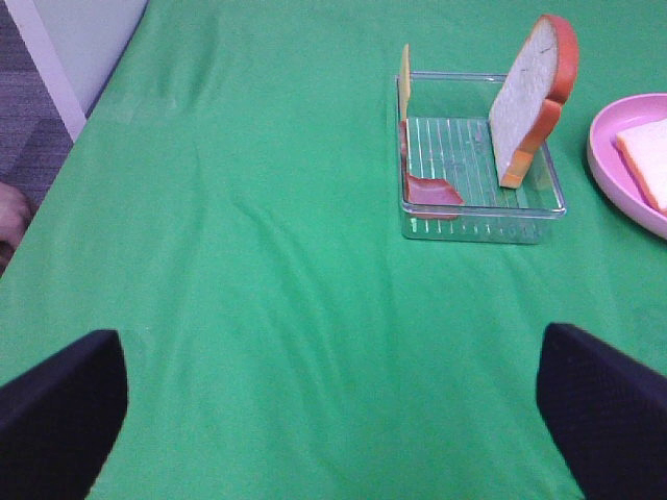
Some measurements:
Looking at this photo, what's the depth of the slice located at (524, 115), in mm? Digits only. 460
how much to nudge the hand left or right for the slice located at (524, 115)
[mm] 177 to the right
